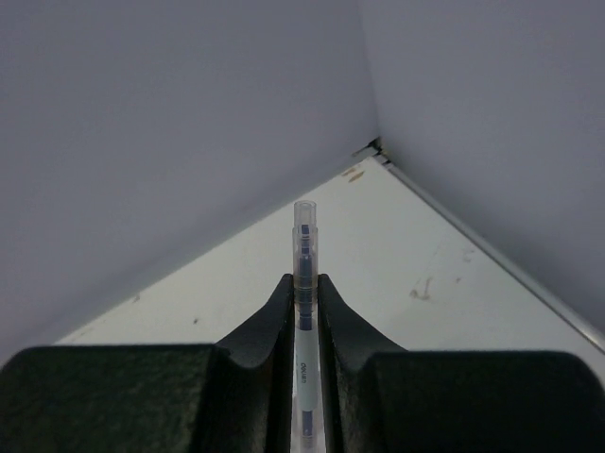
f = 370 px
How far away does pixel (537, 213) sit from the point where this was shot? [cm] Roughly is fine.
41
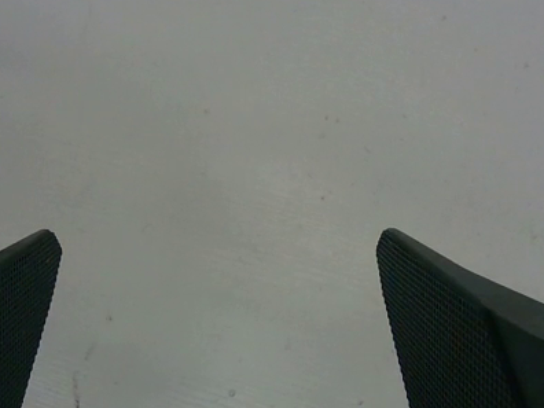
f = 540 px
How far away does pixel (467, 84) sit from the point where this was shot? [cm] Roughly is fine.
42
